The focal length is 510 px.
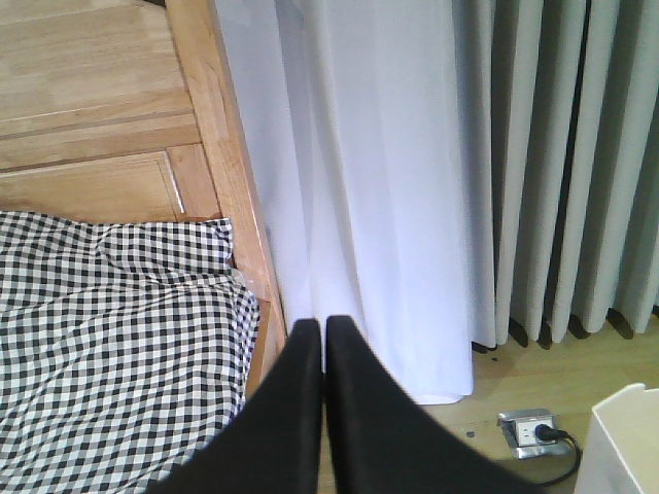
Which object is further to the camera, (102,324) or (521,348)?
(521,348)

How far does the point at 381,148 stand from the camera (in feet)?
3.19

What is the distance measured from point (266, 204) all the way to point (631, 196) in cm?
80.7

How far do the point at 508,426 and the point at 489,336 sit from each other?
0.757 ft

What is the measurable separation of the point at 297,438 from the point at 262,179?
95.9 cm

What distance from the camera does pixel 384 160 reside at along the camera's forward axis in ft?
3.22

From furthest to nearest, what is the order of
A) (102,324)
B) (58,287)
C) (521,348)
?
(521,348), (58,287), (102,324)

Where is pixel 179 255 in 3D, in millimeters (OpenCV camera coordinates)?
(-247, 54, 908)

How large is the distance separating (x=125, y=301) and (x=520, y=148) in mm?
817

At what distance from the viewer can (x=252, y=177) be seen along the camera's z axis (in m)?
0.94

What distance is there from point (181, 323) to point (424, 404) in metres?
0.72

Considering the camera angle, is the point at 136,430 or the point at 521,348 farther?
the point at 521,348

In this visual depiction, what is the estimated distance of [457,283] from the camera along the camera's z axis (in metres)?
1.07

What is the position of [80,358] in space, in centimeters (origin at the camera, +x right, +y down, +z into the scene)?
(-34.1, 19.1, 73.9)

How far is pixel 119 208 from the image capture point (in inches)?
36.68

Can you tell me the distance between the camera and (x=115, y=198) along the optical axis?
36.26 inches

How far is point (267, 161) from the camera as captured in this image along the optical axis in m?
1.01

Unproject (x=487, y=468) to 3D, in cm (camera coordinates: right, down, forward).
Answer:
(2.0, 3.0, 6.3)

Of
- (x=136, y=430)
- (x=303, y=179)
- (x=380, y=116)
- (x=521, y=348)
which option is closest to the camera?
(x=136, y=430)

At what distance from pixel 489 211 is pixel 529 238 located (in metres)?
0.16

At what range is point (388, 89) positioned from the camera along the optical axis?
36.70 inches

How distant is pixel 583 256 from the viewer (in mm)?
1269
